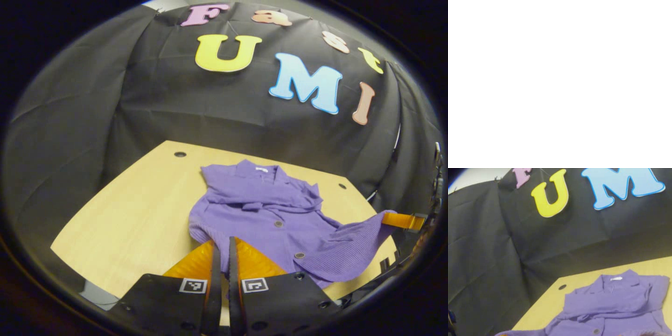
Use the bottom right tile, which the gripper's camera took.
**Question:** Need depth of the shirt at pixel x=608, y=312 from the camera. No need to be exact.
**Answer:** 34 centimeters.

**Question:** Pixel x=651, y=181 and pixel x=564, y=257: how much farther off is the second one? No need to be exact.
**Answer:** 46 centimeters.

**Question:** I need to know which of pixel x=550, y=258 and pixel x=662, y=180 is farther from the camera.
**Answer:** Pixel x=550, y=258.

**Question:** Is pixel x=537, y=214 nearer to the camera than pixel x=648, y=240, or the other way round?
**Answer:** Pixel x=648, y=240.

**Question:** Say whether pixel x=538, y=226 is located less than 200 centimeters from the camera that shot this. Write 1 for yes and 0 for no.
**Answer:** 1

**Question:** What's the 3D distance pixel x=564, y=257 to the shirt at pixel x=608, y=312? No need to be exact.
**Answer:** 59 centimeters.

